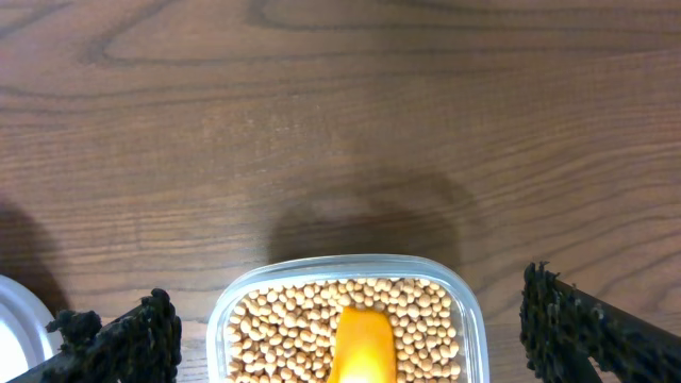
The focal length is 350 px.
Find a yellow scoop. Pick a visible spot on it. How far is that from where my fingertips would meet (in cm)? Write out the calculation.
Where the fingertips would meet: pixel (336, 316), depth ≈ 9.5 cm
Yellow scoop: pixel (365, 349), depth ≈ 19.0 cm
Forward = object depth - fingertip depth = 19.0 - 9.5 = 9.5 cm
Right of the fingertips ≈ 1.6 cm
Down from the fingertips ≈ 5.3 cm
Total distance = sqrt(forward^2 + right^2 + down^2) = sqrt(9.5^2 + 1.6^2 + 5.3^2) = 11.0 cm
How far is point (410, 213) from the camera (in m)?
0.265
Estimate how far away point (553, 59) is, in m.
0.254
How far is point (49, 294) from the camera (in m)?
0.283
